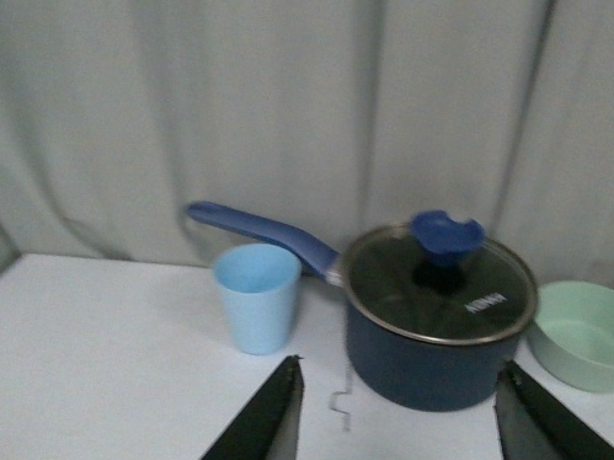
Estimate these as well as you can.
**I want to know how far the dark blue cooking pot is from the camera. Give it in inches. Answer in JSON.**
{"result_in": 16.0}

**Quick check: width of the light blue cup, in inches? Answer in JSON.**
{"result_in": 2.6}

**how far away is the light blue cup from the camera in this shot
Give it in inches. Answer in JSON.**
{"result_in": 19.1}

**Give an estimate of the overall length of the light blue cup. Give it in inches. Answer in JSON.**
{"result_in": 4.1}

